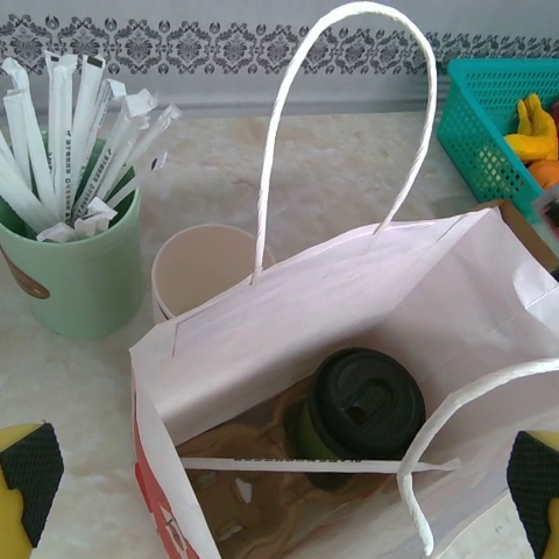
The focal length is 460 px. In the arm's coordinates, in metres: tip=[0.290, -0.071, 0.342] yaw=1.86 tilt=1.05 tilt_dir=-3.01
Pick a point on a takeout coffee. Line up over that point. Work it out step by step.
Takeout coffee: pixel (365, 405)
Spot straight below the gripper: (175, 542)
Gap right in the image ≈ 0.113 m
Gap up in the image ≈ 0.080 m
Image right, in the arm's axes = (cos(yaw), sin(yaw)) = (cos(1.86), sin(1.86)) = (-0.285, 0.958)
Image up, in the arm's axes = (-sin(yaw), cos(yaw)) = (-0.958, -0.285)
Move = gap right × image right + gap up × image up = 0.113 × (-0.285, 0.958) + 0.080 × (-0.958, -0.285) = (-0.109, 0.085) m
Target = tip + move = (0.290, -0.071) + (-0.109, 0.085) = (0.181, 0.014) m
Length of the move = √((-0.109)² + 0.085²) = 0.138 m
Lined up before the move (within 0.02 m)? 0.138 ≥ 0.02, so no
